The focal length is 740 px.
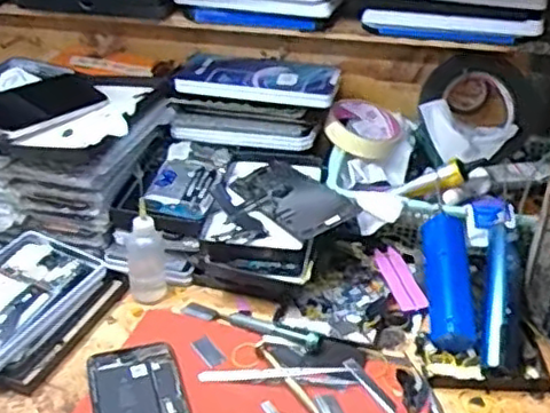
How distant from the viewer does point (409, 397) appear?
2.027ft

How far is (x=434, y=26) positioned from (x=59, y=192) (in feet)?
1.397

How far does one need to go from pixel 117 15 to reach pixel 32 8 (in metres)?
0.105

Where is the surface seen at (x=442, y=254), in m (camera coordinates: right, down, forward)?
(0.157, 0.045, 0.701)

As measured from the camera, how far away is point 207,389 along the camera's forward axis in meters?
0.618

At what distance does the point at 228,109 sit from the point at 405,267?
27.6 cm

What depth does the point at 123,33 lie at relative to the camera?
0.896 m

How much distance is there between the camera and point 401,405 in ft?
2.012

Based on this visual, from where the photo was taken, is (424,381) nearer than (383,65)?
Yes

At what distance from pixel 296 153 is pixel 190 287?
21.2 cm

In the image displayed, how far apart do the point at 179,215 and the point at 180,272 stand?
0.058 meters

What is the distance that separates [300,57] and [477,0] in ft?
0.735

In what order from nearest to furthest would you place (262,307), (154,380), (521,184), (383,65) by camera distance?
1. (154,380)
2. (262,307)
3. (521,184)
4. (383,65)

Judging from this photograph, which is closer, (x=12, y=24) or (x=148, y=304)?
(x=148, y=304)

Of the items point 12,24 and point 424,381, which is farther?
point 12,24

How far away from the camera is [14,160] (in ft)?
2.350

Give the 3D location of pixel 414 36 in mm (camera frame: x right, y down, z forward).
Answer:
(148, -183, 798)

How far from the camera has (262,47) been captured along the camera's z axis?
2.885 feet

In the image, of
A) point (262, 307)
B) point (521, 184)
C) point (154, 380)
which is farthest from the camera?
point (521, 184)

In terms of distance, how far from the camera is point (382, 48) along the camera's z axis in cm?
86.9

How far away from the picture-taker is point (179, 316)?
695 mm

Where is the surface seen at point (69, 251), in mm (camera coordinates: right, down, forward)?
(-204, 44, 721)

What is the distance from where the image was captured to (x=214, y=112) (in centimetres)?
86.4
